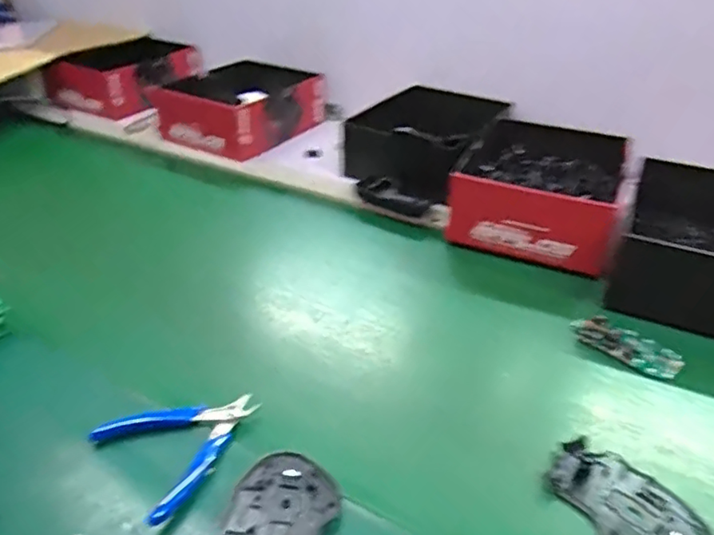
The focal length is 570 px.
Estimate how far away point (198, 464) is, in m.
0.449
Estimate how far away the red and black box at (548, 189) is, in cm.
75.8
